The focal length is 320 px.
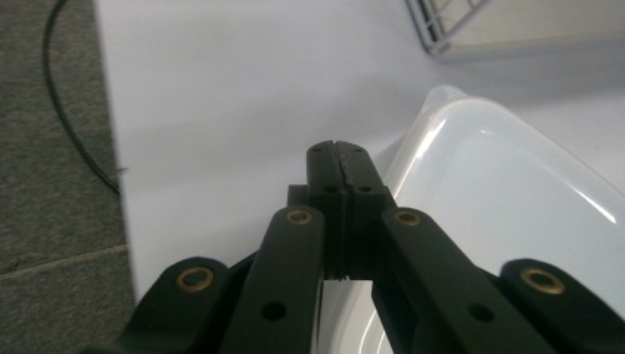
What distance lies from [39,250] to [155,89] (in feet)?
2.54

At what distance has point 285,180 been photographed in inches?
6.22

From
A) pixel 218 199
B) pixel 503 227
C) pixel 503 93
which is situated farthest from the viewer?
pixel 503 93

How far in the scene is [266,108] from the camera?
0.16 meters

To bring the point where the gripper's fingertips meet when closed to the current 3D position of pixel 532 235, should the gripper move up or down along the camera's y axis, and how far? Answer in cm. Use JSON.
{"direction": "down", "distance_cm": 3.3}

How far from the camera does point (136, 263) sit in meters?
0.13

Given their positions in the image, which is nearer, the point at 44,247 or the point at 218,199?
the point at 218,199

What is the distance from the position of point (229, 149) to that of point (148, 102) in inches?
1.69

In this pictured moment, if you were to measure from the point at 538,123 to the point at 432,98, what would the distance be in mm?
83

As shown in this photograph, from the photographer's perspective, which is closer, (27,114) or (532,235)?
(532,235)

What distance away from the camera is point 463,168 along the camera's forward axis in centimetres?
18.1

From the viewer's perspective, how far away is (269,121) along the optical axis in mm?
162

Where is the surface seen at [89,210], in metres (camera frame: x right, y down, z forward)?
(-0.515, 0.076, 0.731)

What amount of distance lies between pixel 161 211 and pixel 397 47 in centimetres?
16.0

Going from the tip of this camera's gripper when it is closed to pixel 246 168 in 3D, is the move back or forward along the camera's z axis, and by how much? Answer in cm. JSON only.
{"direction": "forward", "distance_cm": 4.2}

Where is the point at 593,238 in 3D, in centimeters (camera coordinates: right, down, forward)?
(17.7, 3.8, 20.0)

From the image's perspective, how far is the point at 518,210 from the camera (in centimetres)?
18.9

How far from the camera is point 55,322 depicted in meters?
0.67

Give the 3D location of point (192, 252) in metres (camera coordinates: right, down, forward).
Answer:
(-0.053, 0.033, 0.140)

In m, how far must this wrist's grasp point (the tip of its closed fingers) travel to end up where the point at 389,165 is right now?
0.07

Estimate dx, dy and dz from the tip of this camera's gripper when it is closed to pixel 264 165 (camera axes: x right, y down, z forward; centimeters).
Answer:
(-3.3, -0.7, 4.5)

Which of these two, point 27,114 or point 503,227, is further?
point 27,114

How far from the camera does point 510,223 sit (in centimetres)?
18.7

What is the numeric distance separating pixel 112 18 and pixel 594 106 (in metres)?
0.32

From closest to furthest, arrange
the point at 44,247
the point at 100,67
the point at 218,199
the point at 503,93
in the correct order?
the point at 218,199 → the point at 503,93 → the point at 44,247 → the point at 100,67

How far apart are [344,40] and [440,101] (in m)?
0.07

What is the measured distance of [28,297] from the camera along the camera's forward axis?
0.67m
